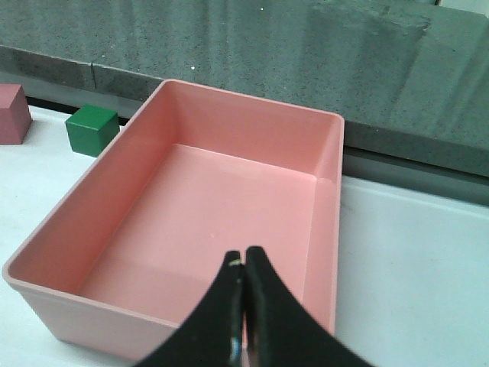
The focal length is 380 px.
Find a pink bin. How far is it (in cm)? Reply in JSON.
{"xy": [212, 171], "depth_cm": 52.4}
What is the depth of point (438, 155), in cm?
49.7
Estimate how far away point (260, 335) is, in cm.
7.4
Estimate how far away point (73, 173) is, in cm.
50.0
